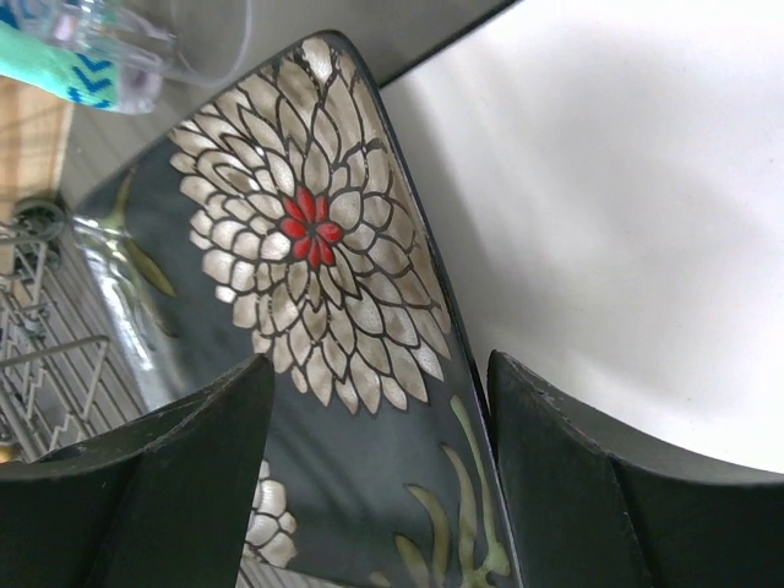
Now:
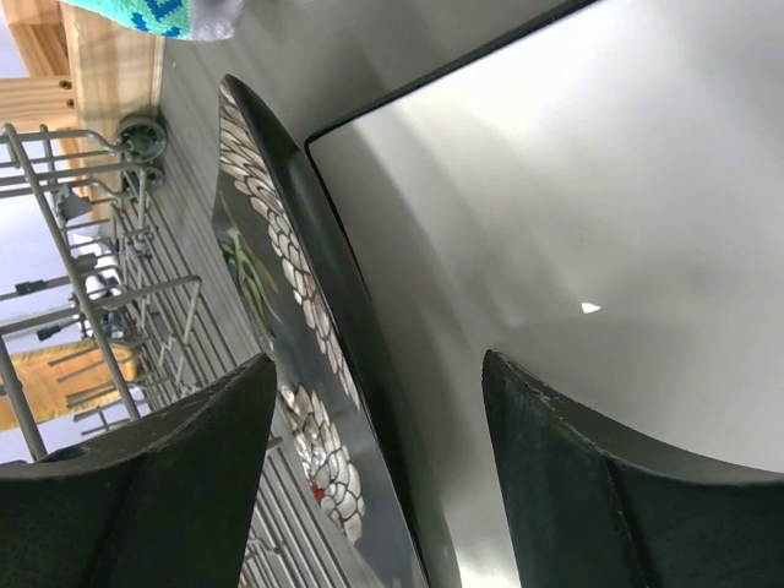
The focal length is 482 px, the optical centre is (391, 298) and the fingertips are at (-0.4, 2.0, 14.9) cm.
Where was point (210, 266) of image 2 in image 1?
[113, 338]
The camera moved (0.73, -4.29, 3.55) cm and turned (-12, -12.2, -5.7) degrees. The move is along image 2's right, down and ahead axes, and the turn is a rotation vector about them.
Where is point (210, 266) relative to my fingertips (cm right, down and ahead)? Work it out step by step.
Same point in image 1: (113, 338)
Lens distortion: small
With the camera's turn undone = (113, 338) rotated by (12, 12.2, 5.7) degrees = (237, 217)
Parallax in y = 217 − 266 = -49 px
Pixels from centre = 217 − 298 = -81 px
Depth = (focal length × move down − pixels from centre × move ahead) ÷ parallax = (482 × (-4.29) − (-81) × 3.55) ÷ (-49) = (-2067.78 − (-287.55)) ÷ (-49) = -1780.23 ÷ (-49) = 36.3 cm
Right of the camera ≈ -13.8 cm
Down from the camera ≈ -2.4 cm
Offset = (right, down, depth) − fingertips = (-13.8, -2.4, 36.3) − (-0.4, 2.0, 14.9) = (-13.4, -4.4, 21.4) cm
Between the fingers? no
